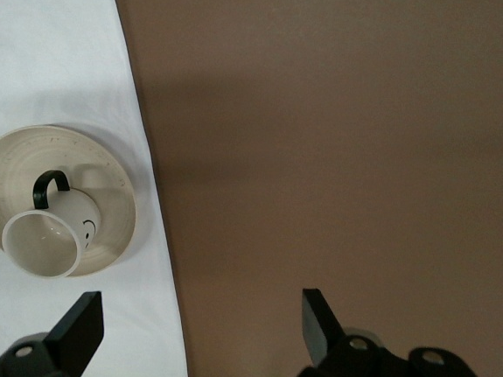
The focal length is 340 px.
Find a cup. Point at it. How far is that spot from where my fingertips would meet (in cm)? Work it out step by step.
Where the fingertips would meet: pixel (202, 296), depth ≈ 16.4 cm
Cup: pixel (46, 237), depth ≈ 49.3 cm
Ahead = object depth - fingertip depth = 49.3 - 16.4 = 32.9 cm
Right of the fingertips ≈ -25.1 cm
Down from the fingertips ≈ 3.5 cm
Distance = √(ahead² + right² + down²) = √(32.9² + (-25.1)² + 3.5²) = 41.5 cm
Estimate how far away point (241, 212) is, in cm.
49.1
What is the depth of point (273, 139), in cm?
45.5
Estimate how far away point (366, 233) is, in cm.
49.6
